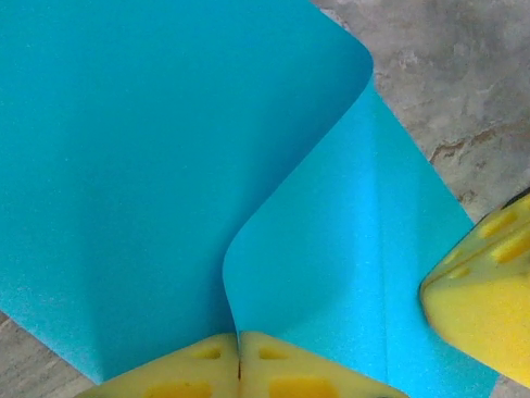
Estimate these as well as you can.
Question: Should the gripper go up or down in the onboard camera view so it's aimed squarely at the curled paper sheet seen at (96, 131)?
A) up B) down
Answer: A

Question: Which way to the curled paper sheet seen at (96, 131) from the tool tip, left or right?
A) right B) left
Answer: B

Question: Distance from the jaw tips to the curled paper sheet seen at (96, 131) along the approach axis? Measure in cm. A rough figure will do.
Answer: 1 cm

